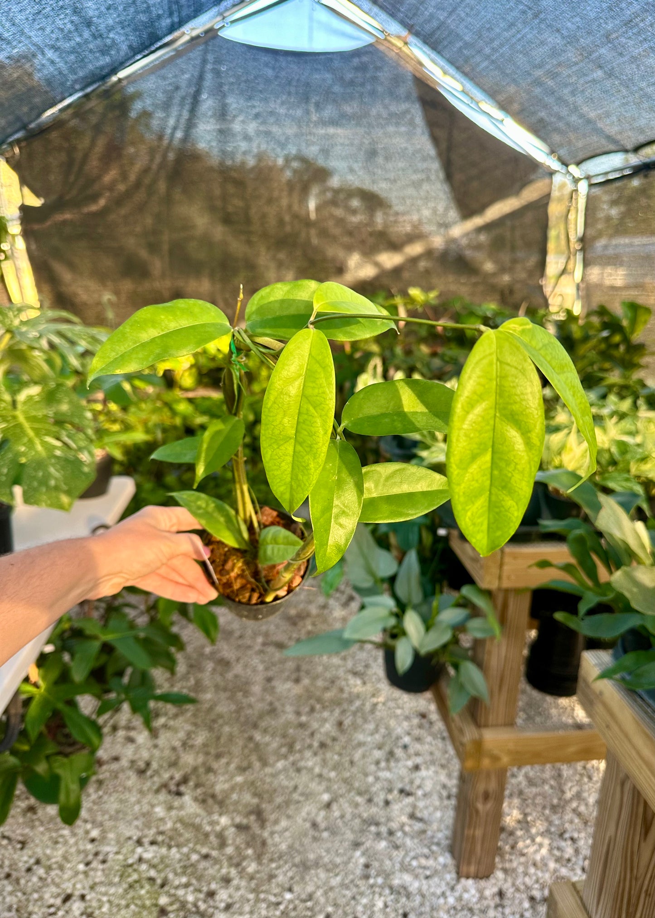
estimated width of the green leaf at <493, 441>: 0.07 m
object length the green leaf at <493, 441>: 0.17 m
